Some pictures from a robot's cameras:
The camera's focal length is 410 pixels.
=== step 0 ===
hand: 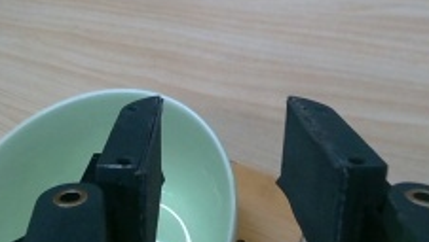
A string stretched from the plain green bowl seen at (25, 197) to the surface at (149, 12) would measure 19cm.
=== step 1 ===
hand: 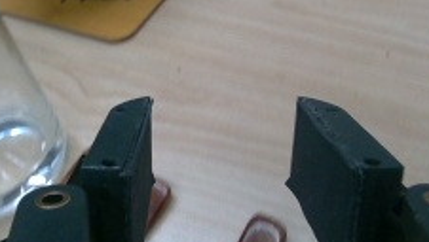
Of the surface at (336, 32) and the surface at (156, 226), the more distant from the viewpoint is the surface at (336, 32).
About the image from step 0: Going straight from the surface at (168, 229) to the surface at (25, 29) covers 25cm.
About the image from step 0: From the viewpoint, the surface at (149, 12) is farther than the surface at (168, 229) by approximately 13cm.
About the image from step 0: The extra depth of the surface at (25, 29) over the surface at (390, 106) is 13cm.
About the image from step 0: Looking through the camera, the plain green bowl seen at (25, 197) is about 19cm away.
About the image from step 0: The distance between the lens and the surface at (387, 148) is 22cm.
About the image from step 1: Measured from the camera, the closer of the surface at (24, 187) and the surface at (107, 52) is the surface at (24, 187).
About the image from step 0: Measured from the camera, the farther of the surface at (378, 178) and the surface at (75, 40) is the surface at (75, 40).
